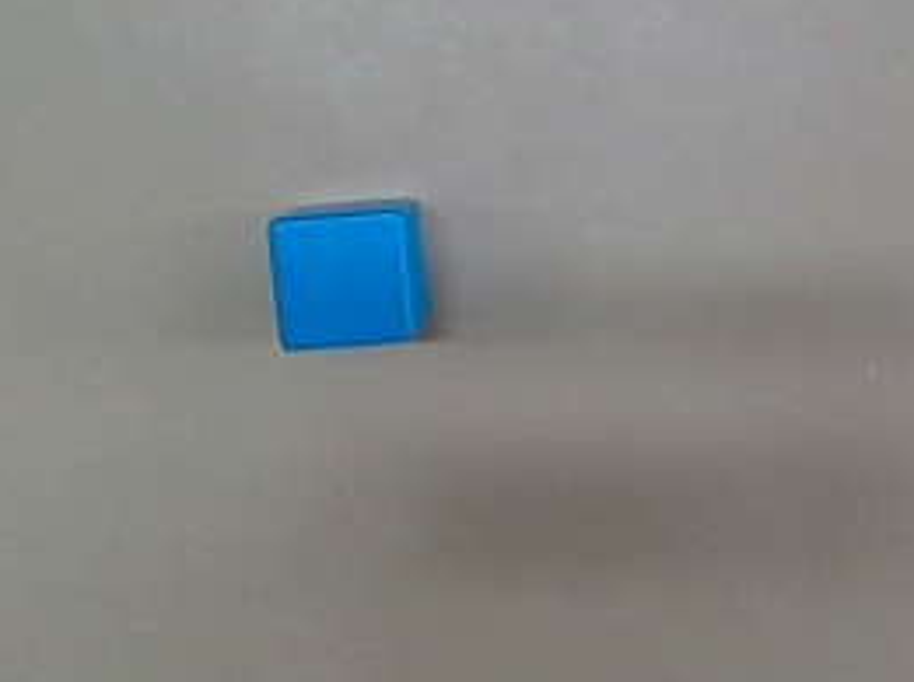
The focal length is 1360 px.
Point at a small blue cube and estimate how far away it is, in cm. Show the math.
Pixel: (344, 260)
Endpoints: (276, 284), (426, 267)
Size in pixels = √((426 - 276)² + (284 - 267)²) = 151 px
Physical size ≈ 5.5 cm
Distance = focal length × physical size / size in pixels = 1360 × 5.5 / 151 = 49.5 cm
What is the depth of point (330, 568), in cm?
56.2
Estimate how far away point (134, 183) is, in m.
0.538
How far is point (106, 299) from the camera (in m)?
0.544
